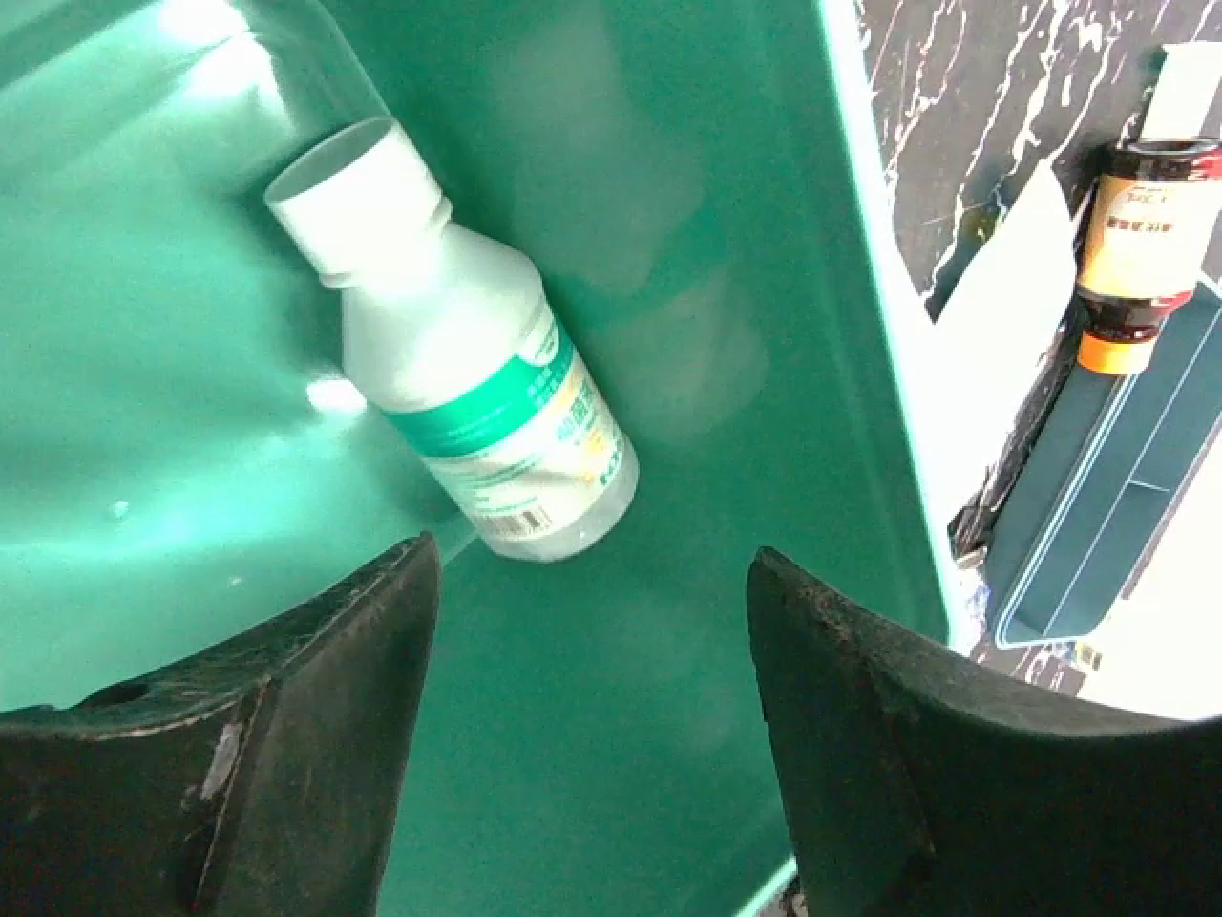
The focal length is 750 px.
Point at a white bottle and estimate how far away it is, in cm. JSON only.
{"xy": [455, 344], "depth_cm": 14.4}
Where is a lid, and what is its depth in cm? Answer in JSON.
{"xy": [363, 191], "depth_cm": 13.2}
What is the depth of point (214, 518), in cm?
17.3
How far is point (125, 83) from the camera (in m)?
0.133
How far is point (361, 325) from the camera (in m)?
0.146
